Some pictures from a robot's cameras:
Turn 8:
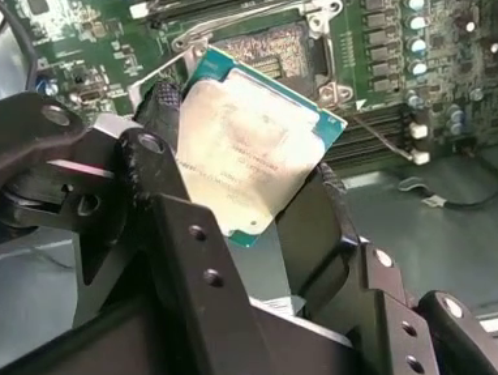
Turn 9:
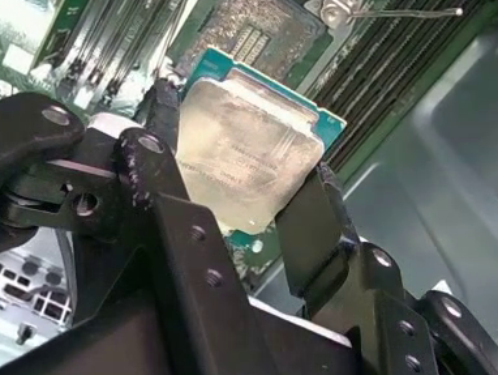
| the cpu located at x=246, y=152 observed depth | 15 cm |
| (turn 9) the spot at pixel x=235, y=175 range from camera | 15 cm |
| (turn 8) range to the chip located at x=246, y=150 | 14 cm |
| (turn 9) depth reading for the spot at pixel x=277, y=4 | 24 cm |
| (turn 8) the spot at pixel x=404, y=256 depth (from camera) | 30 cm |
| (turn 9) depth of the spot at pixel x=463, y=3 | 25 cm |
